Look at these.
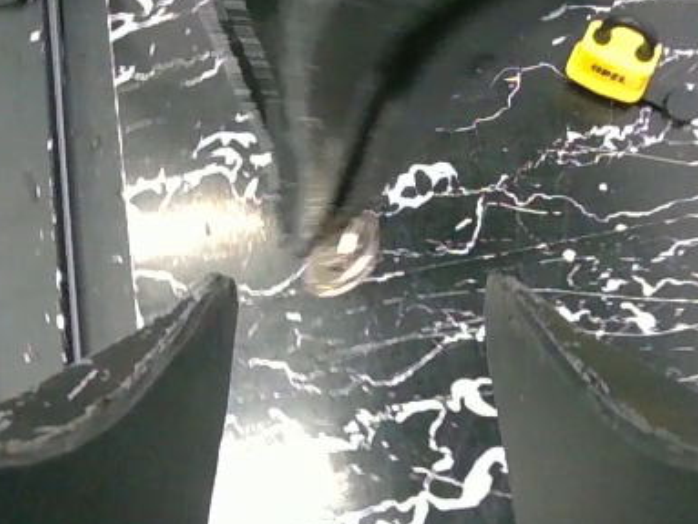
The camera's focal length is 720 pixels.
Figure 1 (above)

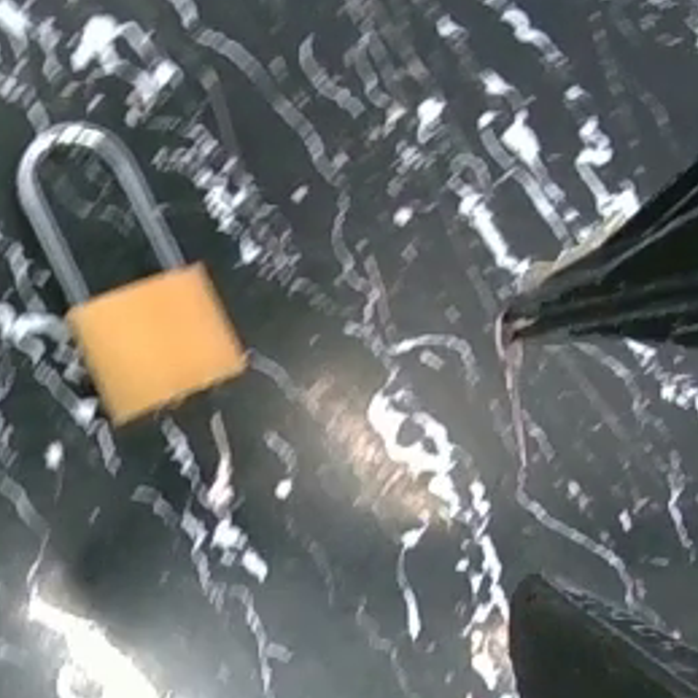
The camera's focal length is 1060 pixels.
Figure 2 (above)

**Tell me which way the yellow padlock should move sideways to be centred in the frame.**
Right

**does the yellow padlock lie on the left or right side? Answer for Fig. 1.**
Right

